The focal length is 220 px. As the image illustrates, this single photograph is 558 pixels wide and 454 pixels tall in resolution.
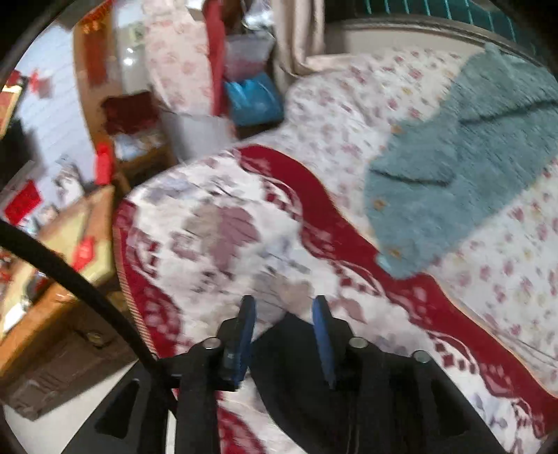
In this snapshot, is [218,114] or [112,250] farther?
[218,114]

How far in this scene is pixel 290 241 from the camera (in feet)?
1.499

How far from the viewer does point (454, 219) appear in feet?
0.992

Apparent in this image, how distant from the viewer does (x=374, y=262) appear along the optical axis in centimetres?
42.2

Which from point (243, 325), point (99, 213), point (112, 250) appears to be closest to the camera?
point (243, 325)

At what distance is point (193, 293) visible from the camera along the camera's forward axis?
0.370 m

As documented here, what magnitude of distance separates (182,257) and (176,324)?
0.125 metres

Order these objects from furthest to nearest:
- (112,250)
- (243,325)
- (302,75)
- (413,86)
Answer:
(302,75) > (112,250) > (413,86) > (243,325)

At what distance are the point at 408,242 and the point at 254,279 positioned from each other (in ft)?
1.038

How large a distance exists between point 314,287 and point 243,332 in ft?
0.963

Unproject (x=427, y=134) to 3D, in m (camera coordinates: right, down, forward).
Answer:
(0.299, -0.229, 0.315)

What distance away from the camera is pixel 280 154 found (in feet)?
1.839

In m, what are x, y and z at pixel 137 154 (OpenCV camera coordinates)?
(-0.855, -0.556, 0.991)

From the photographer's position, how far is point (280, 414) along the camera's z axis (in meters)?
0.204

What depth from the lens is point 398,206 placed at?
0.392 meters

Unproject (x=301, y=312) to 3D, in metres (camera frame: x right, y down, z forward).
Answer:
(0.034, 0.104, 0.332)

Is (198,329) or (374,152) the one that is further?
(374,152)

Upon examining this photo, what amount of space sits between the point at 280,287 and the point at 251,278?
6.0 cm

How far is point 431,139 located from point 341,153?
242mm

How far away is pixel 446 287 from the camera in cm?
33.7

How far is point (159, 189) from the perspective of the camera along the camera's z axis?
47.5 centimetres

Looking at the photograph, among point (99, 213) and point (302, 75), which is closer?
point (302, 75)

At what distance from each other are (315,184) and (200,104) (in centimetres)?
101.3
